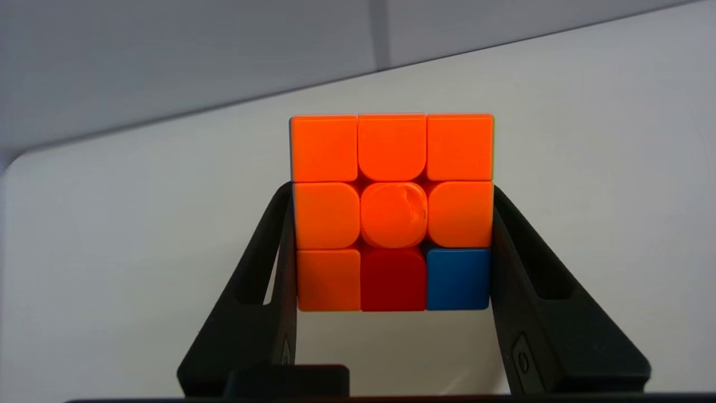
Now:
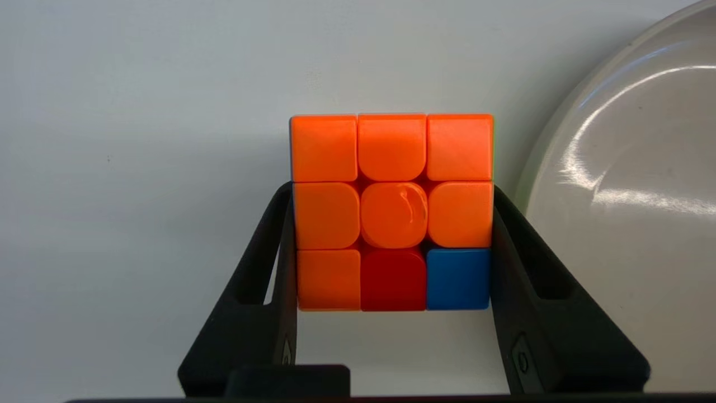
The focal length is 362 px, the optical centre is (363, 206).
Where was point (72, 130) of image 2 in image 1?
[66, 332]
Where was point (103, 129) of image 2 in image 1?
[79, 327]
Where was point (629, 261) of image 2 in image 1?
[346, 320]
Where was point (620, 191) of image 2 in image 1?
hidden
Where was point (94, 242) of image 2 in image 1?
[80, 386]
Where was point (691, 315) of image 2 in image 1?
[394, 341]
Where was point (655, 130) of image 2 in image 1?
hidden
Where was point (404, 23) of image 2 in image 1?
[205, 232]
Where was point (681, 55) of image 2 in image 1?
hidden
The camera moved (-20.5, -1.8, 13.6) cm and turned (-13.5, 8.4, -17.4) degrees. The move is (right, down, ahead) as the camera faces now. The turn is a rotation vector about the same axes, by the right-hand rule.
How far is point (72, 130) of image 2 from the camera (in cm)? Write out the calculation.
Same point in image 1: (66, 332)
Lens distortion: small
Without the rotation = (66, 332) rotated by (13.5, -8.4, 17.4) degrees = (-41, 142)
Parallax in x = -41 - 72 = -113 px
Pixels from centre = -41 - 363 = -404 px
Depth = (focal length * move right - pixels from centre * move ahead) / parallax = (362 * (-20.5) - (-404) * 13.6) / (-113) = (-7421 - (-5494.4)) / (-113) = -1926.6 / (-113) = 17.0 cm
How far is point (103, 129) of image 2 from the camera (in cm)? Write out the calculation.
Same point in image 1: (79, 327)
Lens distortion: small
Without the rotation = (79, 327) rotated by (13.5, -8.4, 17.4) degrees = (-24, 141)
Parallax in x = -24 - 103 = -127 px
Pixels from centre = -24 - 363 = -387 px
Depth = (focal length * move right - pixels from centre * move ahead) / parallax = (362 * (-20.5) - (-387) * 13.6) / (-127) = (-7421 - (-5263.2)) / (-127) = -2157.8 / (-127) = 17.0 cm
